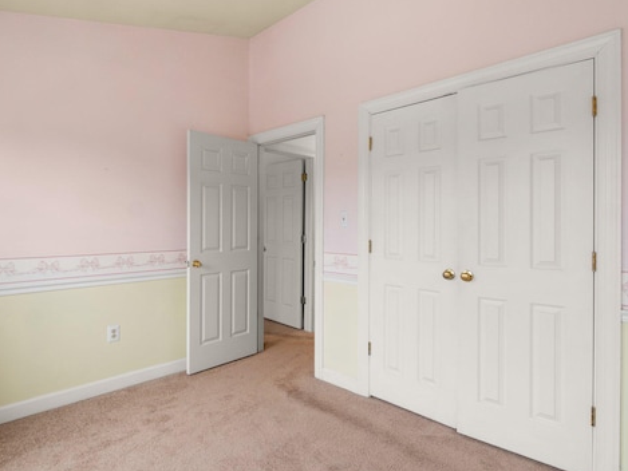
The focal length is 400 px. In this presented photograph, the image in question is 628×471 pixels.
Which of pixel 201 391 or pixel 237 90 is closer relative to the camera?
pixel 201 391

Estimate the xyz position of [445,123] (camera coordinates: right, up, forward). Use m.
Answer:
(0.76, 0.66, 2.48)

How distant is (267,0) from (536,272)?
2524mm

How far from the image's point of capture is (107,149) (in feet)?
9.07

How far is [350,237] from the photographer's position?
2.93 meters

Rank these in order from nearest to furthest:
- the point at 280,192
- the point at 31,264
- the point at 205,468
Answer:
1. the point at 205,468
2. the point at 31,264
3. the point at 280,192

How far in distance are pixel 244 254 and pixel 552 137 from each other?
2342mm

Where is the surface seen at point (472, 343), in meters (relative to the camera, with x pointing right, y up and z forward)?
(0.87, -0.60, 2.37)

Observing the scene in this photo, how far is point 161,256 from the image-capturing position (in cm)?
309

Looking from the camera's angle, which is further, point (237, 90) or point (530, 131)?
point (237, 90)

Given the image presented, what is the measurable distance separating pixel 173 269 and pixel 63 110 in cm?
139

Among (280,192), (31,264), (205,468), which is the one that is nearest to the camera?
(205,468)

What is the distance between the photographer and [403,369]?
8.81 ft

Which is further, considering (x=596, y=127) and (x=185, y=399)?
(x=185, y=399)

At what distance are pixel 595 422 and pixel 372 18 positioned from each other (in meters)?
2.60

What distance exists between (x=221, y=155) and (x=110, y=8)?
4.17 feet

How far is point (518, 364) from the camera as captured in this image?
223 centimetres

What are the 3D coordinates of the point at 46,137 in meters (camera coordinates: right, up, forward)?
(-1.76, 0.65, 2.48)

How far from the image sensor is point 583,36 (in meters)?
2.02

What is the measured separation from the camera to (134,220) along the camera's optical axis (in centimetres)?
292

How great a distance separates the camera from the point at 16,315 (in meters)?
2.38

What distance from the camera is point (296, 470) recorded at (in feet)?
6.54

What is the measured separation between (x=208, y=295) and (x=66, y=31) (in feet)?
7.01
